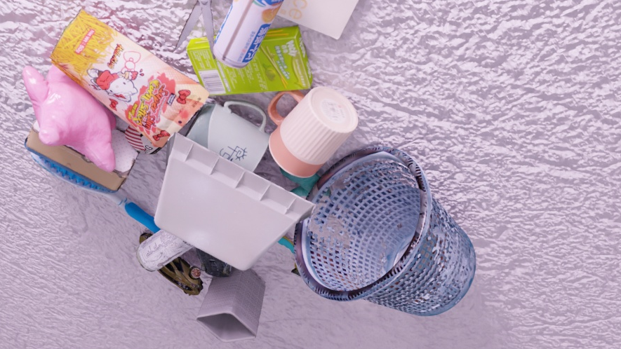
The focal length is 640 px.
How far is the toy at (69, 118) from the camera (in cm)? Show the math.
Endpoints: (24, 85), (114, 155)
Actual span ≈ 16.8 cm
Apparent span = √((114 − 24)² + (155 − 85)²) = 114 px
Depth = focal length × actual span / apparent span = 640 × 16.8 / 114 = 94.3 cm
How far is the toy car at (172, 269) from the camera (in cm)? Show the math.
Endpoints: (139, 241), (203, 288)
Actual span ≈ 15.2 cm
Apparent span = √((203 − 139)² + (288 − 241)²) = 79 px
Depth = focal length × actual span / apparent span = 640 × 15.2 / 79 = 123.1 cm
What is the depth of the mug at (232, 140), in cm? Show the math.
Endpoints: (199, 112), (266, 149)
Actual span ≈ 11.1 cm
Apparent span = √((266 − 199)² + (149 − 112)²) = 77 px
Depth = focal length × actual span / apparent span = 640 × 11.1 / 77 = 92.3 cm
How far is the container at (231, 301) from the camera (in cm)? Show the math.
Endpoints: (234, 270), (233, 341)
Actual span ≈ 13.5 cm
Apparent span = √((234 − 233)² + (341 − 270)²) = 71 px
Depth = focal length × actual span / apparent span = 640 × 13.5 / 71 = 121.7 cm
